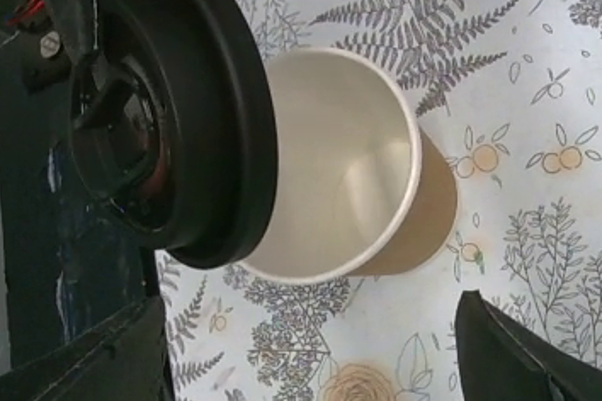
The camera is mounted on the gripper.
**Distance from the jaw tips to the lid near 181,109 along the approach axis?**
Approx. 3.8 centimeters.

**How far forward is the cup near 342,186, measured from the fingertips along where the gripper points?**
Approx. 14.6 centimeters.

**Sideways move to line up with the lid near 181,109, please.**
Left 3.0 centimeters.

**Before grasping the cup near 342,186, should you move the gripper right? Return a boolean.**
True

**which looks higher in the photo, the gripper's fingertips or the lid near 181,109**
The lid near 181,109.

